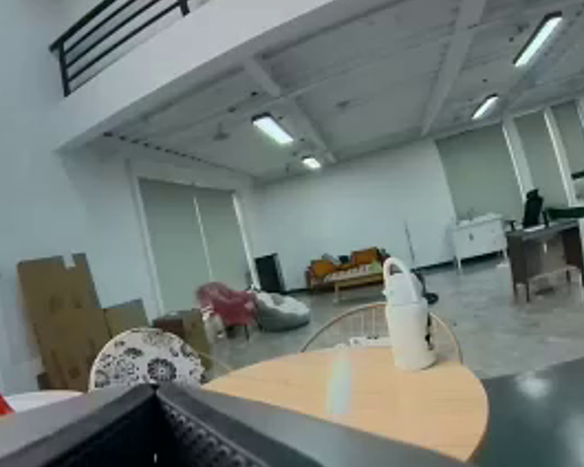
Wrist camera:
Question: depth of the spot at x=338, y=159
A. 6.36 m
B. 11.96 m
C. 22.50 m
Answer: A. 6.36 m

Question: I'm trying to tell which is farther from the camera, the spot at x=263, y=305 or the spot at x=261, y=58.
A. the spot at x=263, y=305
B. the spot at x=261, y=58
Answer: A. the spot at x=263, y=305

Question: Give me the range from the camera to the spot at x=353, y=388.
A. 0.16 m
B. 0.61 m
C. 0.31 m
Answer: B. 0.61 m

Question: Camera-to-spot at x=419, y=146 range?
A. 9.37 m
B. 6.07 m
C. 2.55 m
D. 3.93 m
Answer: B. 6.07 m

